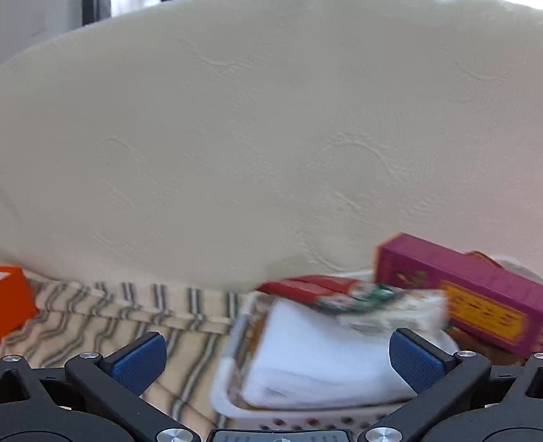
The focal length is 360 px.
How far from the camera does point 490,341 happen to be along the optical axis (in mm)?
231

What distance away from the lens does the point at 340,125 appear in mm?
470

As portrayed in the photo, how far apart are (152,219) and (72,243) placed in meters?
0.189

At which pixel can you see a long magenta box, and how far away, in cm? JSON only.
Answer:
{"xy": [474, 292], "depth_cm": 24.2}

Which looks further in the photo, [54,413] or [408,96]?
[408,96]

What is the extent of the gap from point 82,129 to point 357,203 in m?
0.474

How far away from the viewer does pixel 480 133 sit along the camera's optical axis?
1.370ft

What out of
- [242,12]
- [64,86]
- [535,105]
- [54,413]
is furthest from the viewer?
[64,86]

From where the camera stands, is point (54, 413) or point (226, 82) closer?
point (54, 413)

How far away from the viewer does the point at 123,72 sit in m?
0.510

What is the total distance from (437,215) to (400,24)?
0.279 meters

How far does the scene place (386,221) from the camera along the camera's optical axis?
47.7 centimetres

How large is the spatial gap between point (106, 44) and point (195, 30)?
0.166 meters

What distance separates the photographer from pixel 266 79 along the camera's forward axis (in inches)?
18.89

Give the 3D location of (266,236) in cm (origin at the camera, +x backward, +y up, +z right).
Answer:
(-53.1, -2.3, -0.7)

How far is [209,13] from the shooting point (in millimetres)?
475

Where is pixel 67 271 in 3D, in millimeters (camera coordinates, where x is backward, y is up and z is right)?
(-613, -92, -404)

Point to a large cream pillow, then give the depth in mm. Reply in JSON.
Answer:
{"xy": [265, 154], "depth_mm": 503}

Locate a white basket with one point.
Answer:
[303, 414]

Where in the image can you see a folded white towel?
(313, 364)

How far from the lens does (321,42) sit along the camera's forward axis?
455 millimetres
